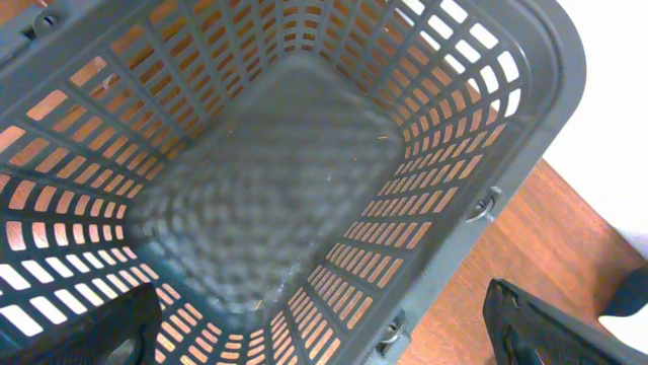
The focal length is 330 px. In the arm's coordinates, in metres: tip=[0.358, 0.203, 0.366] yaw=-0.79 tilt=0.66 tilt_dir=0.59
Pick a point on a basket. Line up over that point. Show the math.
Basket: at (270, 152)
Spot straight below the gripper: (284, 259)
Error right in the picture ≈ -0.023 m
Error up in the picture ≈ 0.146 m
Picture right, in the arm's axes = (cos(yaw), sin(yaw)) = (cos(-0.79), sin(-0.79)) = (0.704, -0.710)
Picture up, in the arm's axes = (-sin(yaw), cos(yaw)) = (0.710, 0.704)
Move = error right × picture right + error up × picture up = -0.023 × (0.704, -0.710) + 0.146 × (0.710, 0.704) = (0.087, 0.119) m
Target = tip + move = (0.358, 0.203) + (0.087, 0.119) = (0.445, 0.322) m
Length of the move = √(0.087² + 0.119²) = 0.147 m
Lined up before the move (within 0.02 m)? 0.147 ≥ 0.02, so no
